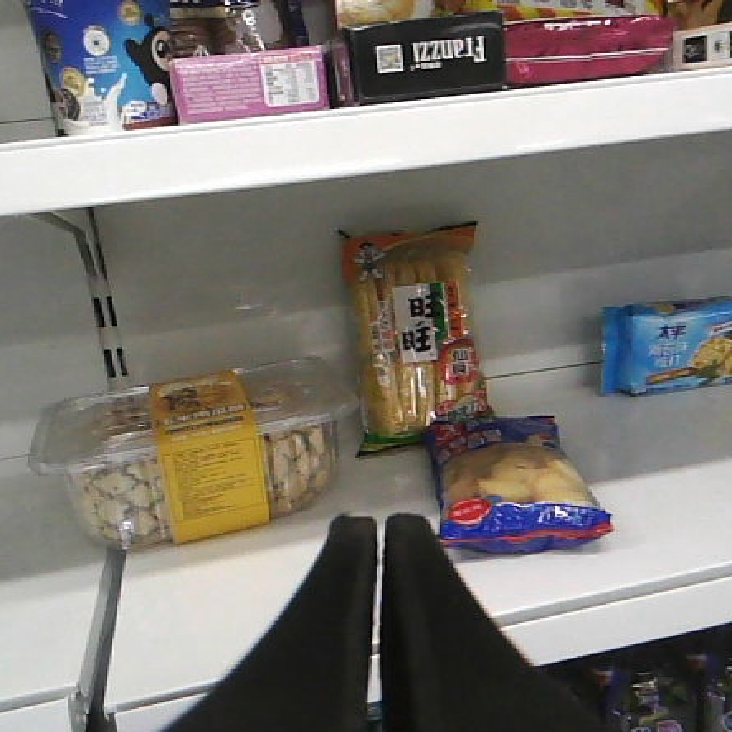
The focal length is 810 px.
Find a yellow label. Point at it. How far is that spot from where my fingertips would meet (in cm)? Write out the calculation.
Where the fingertips would meet: at (387, 574), depth ≈ 12.0 cm
Yellow label: at (210, 446), depth ≈ 58.1 cm
Ahead = object depth - fingertip depth = 58.1 - 12.0 = 46.1 cm
Right of the fingertips ≈ -12.6 cm
Down from the fingertips ≈ 2.4 cm
Total distance = sqrt(ahead^2 + right^2 + down^2) = sqrt(46.1^2 + (-12.6)^2 + 2.4^2) = 47.9 cm
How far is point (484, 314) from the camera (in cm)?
83.3
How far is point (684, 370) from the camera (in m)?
0.804
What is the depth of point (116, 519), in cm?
59.8
